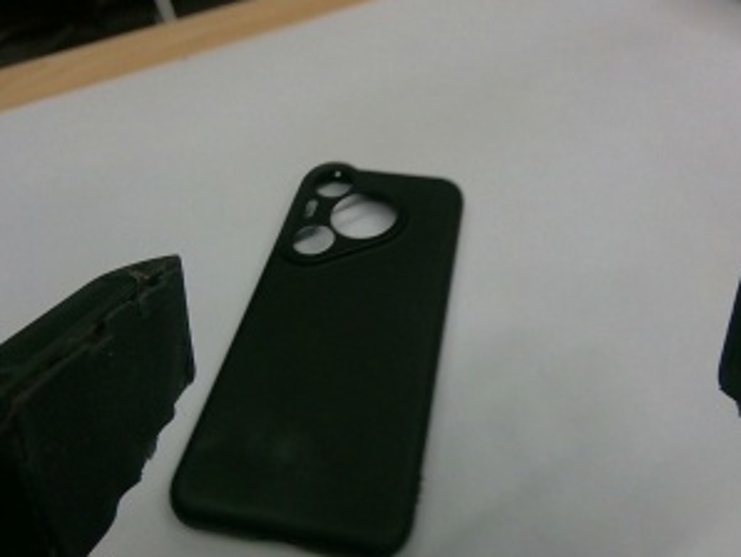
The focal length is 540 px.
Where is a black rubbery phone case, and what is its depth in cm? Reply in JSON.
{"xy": [297, 473], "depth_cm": 16.9}
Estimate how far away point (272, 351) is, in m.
0.197
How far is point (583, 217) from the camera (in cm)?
25.2
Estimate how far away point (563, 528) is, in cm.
16.7
